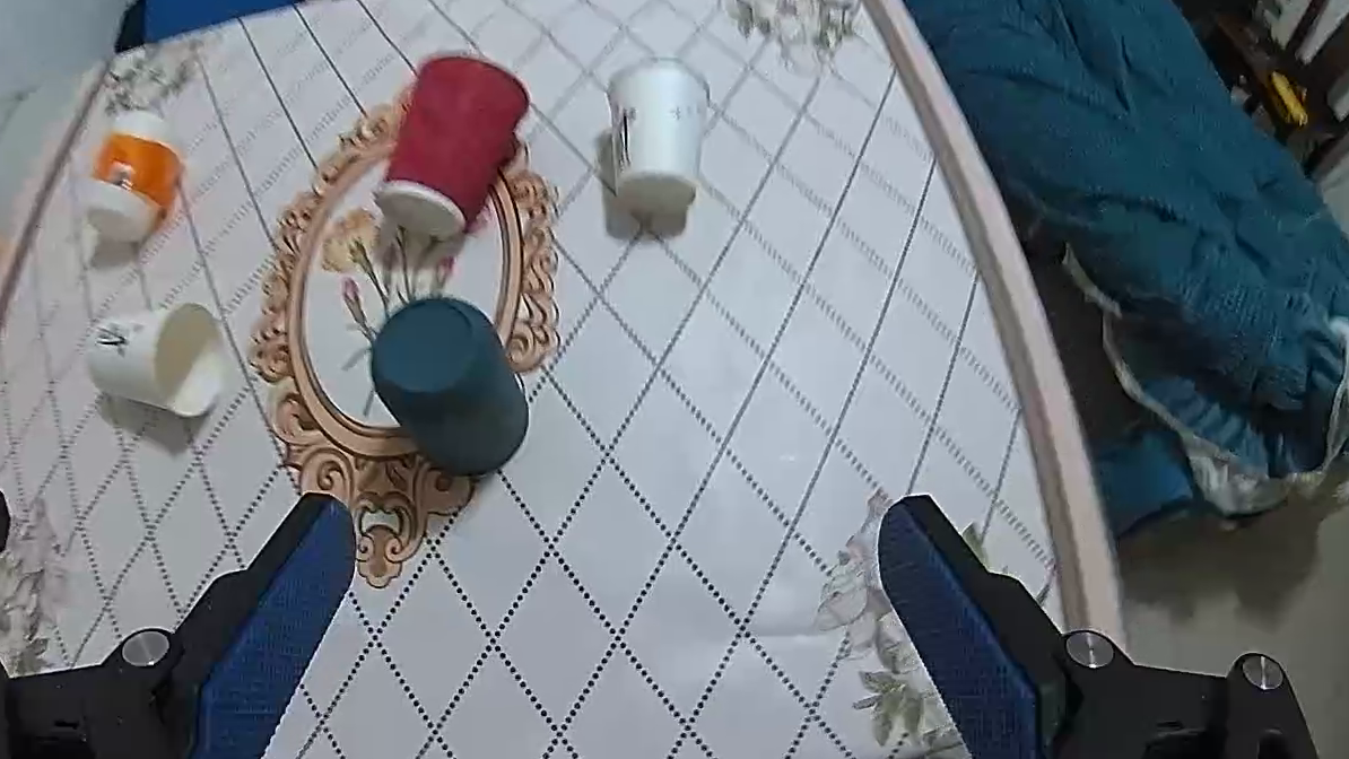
Suppose the dark teal cup at (440,369) is centered in the frame; which way should the camera turn to center the orange-banded cup at (139,165) instead, right or left?

left

Excluding the object nearer the right edge of the view, which one remains, the red cup at (452,150) or the white cup at (660,99)?

the red cup

If I drag the white cup at (660,99) straight away from the dark teal cup at (440,369), which way does it move in the image, right or left?

right

Which vertical edge of the picture, right or left, is furthest from the red cup at (452,150)?

right

Working up from the photo's lower edge, would the red cup at (452,150) be met later than the dark teal cup at (440,369)?

yes

Hit the orange-banded cup at (139,165) sideways toward the farthest side edge of the frame. Which way is that, right or left?

right

